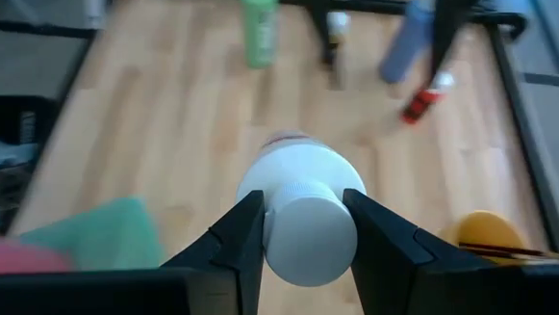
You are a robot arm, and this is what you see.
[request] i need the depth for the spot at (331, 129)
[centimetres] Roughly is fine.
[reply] It's roughly 50 cm from the lens.
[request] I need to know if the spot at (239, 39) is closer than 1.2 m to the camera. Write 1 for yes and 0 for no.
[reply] 1
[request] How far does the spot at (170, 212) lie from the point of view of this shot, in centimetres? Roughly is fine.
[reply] 43 cm or so.
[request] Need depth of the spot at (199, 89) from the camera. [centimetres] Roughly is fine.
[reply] The camera is 52 cm from the spot at (199, 89).
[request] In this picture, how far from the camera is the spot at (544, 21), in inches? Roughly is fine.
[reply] 73 in.
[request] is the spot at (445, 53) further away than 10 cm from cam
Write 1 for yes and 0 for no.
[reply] 1
